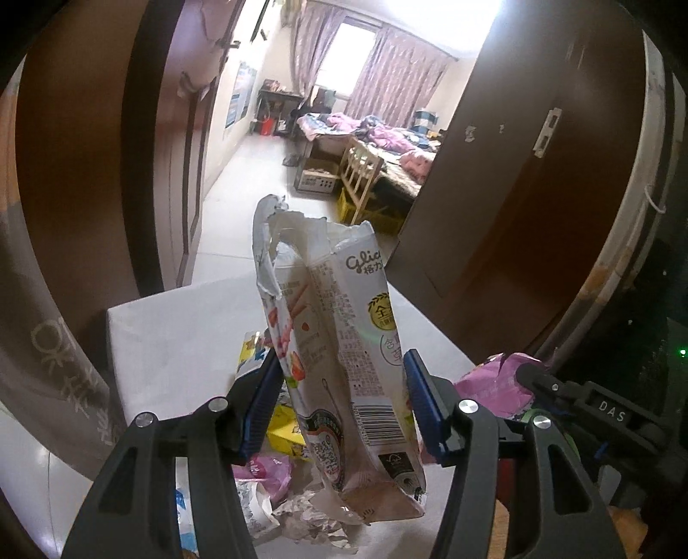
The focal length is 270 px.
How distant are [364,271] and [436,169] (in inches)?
42.88

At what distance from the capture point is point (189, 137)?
22.89 inches

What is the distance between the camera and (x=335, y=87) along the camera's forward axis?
3566 millimetres

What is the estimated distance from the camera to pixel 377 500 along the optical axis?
0.315 feet

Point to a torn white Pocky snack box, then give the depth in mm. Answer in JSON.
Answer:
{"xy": [336, 327], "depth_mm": 97}

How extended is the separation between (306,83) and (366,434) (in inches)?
192.10

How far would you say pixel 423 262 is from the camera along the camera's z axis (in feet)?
3.40

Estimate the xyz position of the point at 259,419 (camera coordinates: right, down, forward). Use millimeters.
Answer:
(-28, 42, 79)

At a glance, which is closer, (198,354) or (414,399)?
(414,399)

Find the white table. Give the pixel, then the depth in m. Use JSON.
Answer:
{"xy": [172, 344], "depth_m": 0.309}

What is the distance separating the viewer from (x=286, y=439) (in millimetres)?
230

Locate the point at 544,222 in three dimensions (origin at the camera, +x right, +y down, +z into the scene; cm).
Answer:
(43.2, -15.5, 43.6)

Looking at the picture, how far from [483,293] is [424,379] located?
64.0 centimetres

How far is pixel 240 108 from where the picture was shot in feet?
6.57

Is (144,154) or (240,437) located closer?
(240,437)

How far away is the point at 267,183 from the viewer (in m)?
2.02

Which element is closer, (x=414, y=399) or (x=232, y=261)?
(x=414, y=399)

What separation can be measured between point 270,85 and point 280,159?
1947 mm

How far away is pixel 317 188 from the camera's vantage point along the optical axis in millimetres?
2046
